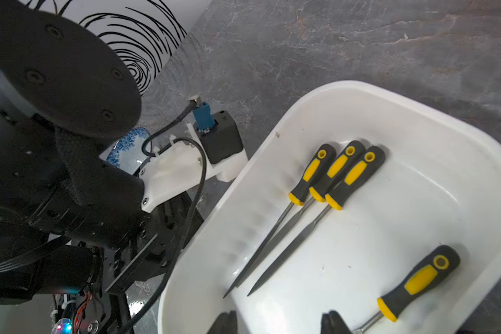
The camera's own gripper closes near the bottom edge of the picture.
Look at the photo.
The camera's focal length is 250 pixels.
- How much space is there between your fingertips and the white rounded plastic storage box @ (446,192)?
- 15.8 centimetres
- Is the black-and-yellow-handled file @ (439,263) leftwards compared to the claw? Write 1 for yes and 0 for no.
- 0
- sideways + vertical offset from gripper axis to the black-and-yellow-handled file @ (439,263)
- 10.6 centimetres to the right, 3.1 centimetres down
